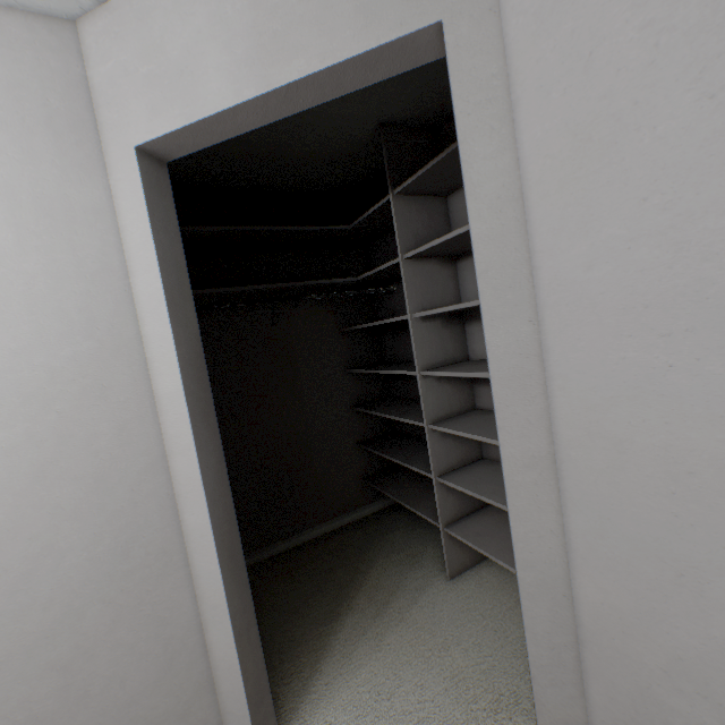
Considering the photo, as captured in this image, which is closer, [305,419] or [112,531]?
[112,531]

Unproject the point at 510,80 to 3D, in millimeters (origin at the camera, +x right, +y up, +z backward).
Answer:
(316, 602, -775)

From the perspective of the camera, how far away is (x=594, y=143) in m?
0.66

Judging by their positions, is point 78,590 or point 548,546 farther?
point 78,590

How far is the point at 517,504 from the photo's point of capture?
881mm

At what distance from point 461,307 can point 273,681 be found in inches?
72.9

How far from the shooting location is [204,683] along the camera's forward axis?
48.5 inches

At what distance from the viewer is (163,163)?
117 cm

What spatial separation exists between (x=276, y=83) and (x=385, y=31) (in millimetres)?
291

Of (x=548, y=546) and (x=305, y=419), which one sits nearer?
(x=548, y=546)

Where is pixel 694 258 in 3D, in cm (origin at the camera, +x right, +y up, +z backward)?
(52, 16, -56)

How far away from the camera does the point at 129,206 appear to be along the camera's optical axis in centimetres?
111

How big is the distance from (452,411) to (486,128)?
151 centimetres

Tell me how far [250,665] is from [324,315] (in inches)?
81.6

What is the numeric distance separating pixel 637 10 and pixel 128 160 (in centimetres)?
125

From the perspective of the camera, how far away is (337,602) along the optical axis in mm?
2021

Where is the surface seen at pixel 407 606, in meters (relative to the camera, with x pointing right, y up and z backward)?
(0.24, -1.28, -1.91)

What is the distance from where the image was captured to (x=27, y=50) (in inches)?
40.5

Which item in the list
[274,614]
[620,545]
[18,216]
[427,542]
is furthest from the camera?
[427,542]

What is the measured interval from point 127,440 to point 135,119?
96 centimetres

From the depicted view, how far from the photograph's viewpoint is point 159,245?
1.11 meters

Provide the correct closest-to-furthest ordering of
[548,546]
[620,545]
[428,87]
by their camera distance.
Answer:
[620,545], [548,546], [428,87]

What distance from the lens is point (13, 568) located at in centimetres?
101
